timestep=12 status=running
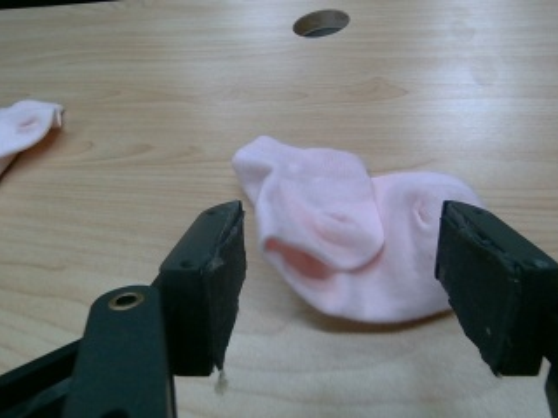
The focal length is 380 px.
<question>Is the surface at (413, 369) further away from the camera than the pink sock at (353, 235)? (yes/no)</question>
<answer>No.</answer>
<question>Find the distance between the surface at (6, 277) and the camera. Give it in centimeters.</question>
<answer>Around 22.0 cm.</answer>
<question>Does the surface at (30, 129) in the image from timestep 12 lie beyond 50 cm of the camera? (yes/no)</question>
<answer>No.</answer>
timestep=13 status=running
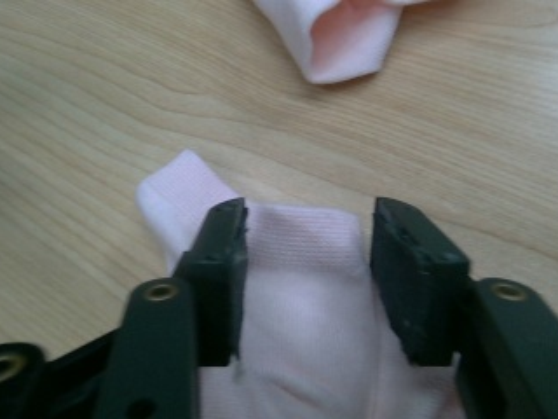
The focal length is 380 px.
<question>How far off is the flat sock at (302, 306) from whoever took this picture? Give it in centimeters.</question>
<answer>Around 8.9 cm.</answer>
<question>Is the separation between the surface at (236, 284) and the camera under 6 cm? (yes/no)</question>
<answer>No.</answer>
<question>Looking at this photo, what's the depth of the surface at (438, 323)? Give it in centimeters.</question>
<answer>Around 7.0 cm.</answer>
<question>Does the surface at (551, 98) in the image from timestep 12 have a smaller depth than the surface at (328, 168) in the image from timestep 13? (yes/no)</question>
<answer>No.</answer>
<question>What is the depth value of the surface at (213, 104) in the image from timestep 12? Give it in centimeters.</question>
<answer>Around 28.1 cm.</answer>
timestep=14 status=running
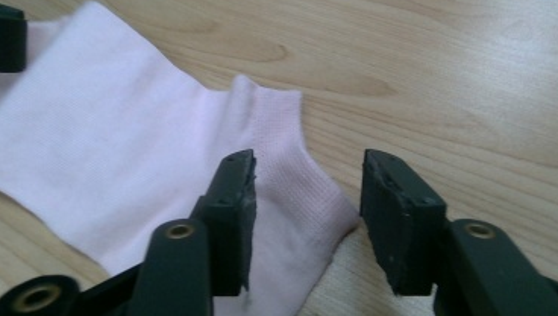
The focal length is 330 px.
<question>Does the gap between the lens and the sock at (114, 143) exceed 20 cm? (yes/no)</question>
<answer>No.</answer>
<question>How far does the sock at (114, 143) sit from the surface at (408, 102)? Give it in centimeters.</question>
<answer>Around 12.2 cm.</answer>
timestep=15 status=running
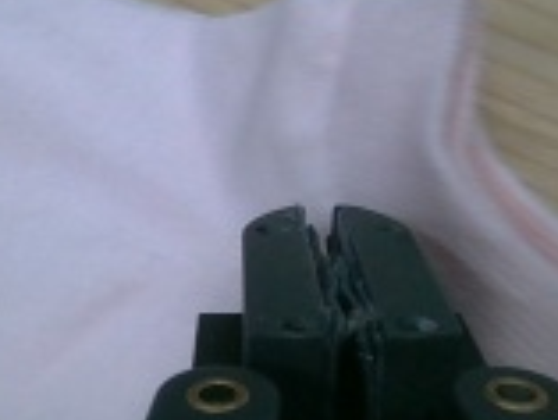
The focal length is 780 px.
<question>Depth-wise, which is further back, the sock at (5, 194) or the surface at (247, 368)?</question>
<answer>The sock at (5, 194).</answer>
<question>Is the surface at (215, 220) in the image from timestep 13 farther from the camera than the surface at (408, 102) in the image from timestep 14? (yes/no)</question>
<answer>No.</answer>
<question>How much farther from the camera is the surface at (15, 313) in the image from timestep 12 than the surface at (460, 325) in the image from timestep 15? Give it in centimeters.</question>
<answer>12.8 cm.</answer>
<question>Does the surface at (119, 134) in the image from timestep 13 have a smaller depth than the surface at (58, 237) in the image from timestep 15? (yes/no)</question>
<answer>No.</answer>
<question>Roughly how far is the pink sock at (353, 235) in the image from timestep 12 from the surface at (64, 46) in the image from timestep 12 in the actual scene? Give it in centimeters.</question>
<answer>Around 40.2 cm.</answer>
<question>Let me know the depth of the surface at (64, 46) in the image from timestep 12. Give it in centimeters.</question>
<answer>Around 41.5 cm.</answer>
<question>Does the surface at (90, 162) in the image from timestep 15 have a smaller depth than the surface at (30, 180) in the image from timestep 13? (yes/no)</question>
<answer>Yes.</answer>
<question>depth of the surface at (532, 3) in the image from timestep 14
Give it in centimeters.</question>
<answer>Around 15.6 cm.</answer>
